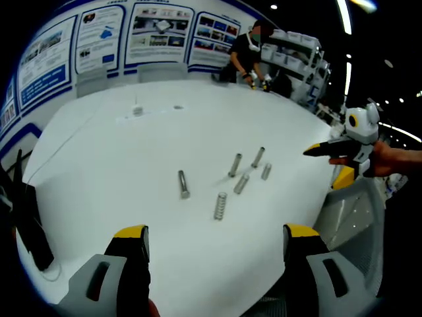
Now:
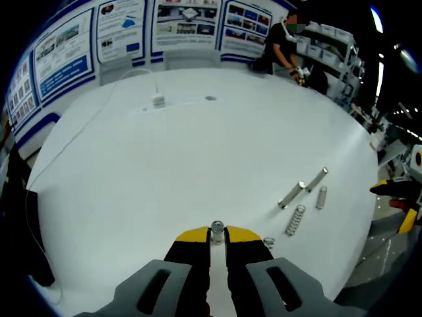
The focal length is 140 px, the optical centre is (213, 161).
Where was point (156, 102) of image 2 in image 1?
[135, 111]
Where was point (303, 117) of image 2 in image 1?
[257, 118]
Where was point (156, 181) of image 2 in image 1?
[142, 164]
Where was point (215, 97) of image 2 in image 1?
[183, 106]
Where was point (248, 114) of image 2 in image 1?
[207, 118]
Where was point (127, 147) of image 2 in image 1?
[117, 145]
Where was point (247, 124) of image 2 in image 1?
[206, 125]
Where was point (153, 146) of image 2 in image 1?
[137, 143]
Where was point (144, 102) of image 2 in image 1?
[125, 111]
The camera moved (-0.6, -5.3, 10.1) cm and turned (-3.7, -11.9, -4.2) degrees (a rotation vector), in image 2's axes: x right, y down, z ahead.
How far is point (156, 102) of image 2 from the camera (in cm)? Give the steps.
In image 1: (135, 111)
Lens distortion: too large to triangulate
Depth ≈ 33.3 cm
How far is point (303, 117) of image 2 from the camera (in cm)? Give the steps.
In image 1: (257, 118)
Lens distortion: too large to triangulate
Depth ≈ 44.8 cm
